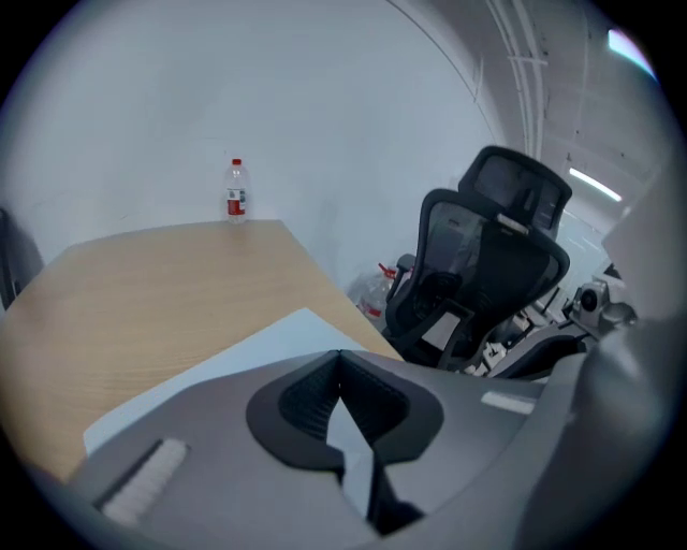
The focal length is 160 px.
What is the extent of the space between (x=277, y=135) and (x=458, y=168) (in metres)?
1.590

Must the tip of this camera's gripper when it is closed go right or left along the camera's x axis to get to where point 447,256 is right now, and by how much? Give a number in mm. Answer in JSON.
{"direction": "right", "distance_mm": 368}

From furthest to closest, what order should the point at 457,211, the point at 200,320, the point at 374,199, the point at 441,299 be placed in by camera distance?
the point at 374,199 > the point at 441,299 > the point at 457,211 > the point at 200,320

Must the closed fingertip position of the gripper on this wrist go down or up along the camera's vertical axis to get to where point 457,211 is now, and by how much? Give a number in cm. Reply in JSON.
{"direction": "up", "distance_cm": 23.8}

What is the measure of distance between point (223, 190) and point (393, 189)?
0.890 metres

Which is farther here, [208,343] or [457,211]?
[457,211]

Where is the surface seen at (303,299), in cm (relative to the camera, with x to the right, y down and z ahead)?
(-7.0, 4.8, 28.9)

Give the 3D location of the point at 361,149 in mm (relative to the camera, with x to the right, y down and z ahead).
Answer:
(95, -596, 671)

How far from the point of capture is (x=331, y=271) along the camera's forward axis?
98.9cm

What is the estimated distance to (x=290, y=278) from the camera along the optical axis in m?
0.334

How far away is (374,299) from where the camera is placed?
1.061m

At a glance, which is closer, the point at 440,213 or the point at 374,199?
the point at 440,213

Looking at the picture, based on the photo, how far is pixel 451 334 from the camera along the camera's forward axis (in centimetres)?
52.8

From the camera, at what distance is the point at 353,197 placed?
0.796 metres

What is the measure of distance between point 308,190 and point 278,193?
5.24 inches

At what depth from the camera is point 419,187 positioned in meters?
1.017

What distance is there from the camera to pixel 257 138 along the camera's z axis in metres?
0.440

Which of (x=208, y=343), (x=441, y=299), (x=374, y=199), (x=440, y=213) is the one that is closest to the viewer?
(x=208, y=343)

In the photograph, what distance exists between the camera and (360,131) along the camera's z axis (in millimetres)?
613

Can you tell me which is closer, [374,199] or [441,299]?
[441,299]

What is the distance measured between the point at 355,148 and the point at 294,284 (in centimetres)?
71.5

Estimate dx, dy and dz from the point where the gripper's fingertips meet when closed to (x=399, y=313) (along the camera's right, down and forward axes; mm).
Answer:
(264, 135, 608)

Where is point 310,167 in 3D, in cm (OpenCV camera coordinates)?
(-12.9, -44.6, 60.5)

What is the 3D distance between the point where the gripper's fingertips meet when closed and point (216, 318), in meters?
0.225

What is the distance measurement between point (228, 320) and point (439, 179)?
1.568 meters

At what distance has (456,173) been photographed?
119.3 centimetres

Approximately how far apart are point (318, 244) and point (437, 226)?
1.865 ft
